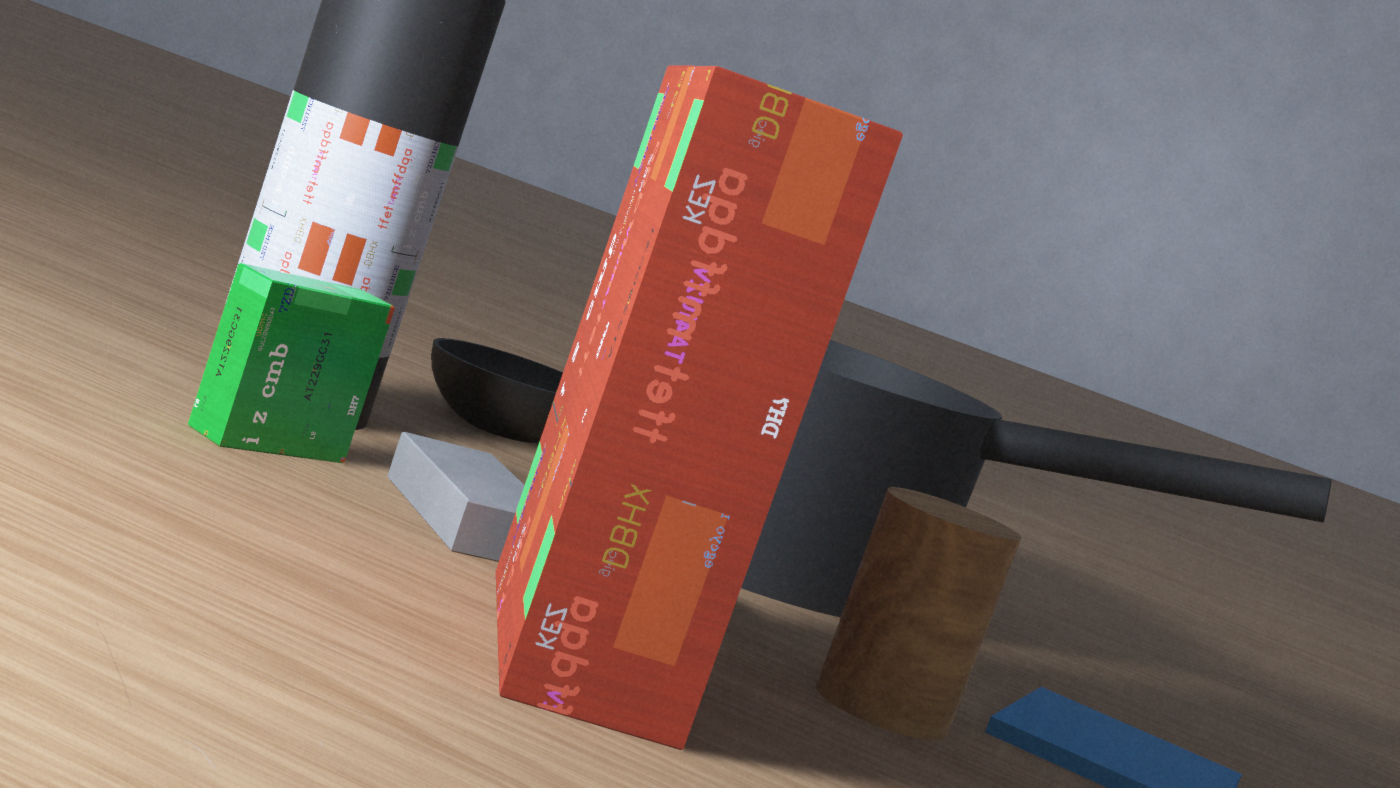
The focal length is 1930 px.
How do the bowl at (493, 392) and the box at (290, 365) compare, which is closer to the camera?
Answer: box
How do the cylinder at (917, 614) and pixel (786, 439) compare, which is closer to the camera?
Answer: pixel (786, 439)
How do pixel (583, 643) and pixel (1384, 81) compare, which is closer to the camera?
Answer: pixel (583, 643)
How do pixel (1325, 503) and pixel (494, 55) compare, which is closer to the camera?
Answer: pixel (1325, 503)
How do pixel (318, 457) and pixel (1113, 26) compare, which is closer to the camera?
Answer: pixel (318, 457)
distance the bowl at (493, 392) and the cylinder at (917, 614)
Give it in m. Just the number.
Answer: 0.383
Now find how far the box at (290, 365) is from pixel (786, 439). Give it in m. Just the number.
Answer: 0.312
